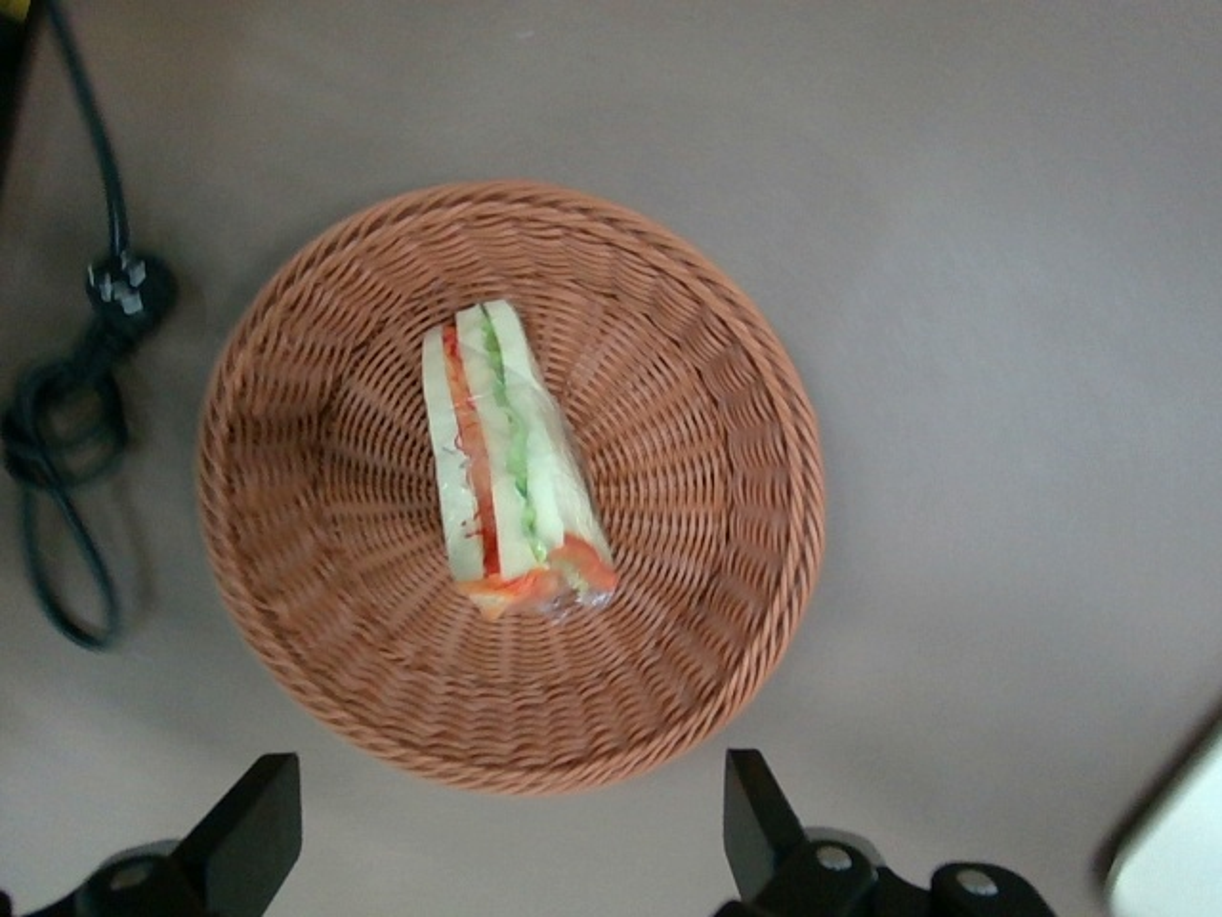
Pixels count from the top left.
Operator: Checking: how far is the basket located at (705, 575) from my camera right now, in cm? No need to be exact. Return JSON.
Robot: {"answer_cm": 39}
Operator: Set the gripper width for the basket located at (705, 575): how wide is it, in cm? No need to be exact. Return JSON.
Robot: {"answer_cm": 29}
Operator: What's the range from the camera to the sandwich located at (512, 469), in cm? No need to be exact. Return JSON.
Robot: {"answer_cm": 29}
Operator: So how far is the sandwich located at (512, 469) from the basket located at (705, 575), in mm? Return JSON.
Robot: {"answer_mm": 142}
